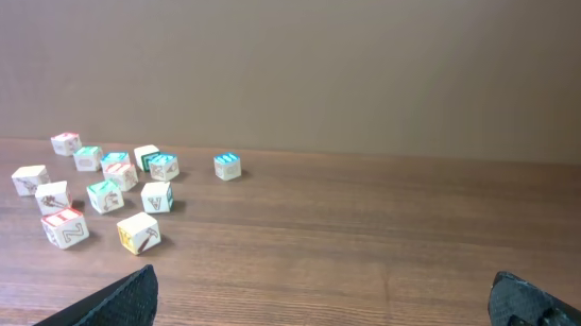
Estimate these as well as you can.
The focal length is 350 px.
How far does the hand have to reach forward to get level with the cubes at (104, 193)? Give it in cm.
Along where the gripper points, the separation between its tips and the cubes at (104, 193) is 30.3cm.
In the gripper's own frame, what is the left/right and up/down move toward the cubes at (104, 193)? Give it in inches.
Aligning the claw with the cubes at (104, 193) in the gripper frame takes 11.0in left and 5.8in down.
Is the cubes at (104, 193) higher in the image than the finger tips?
Yes.
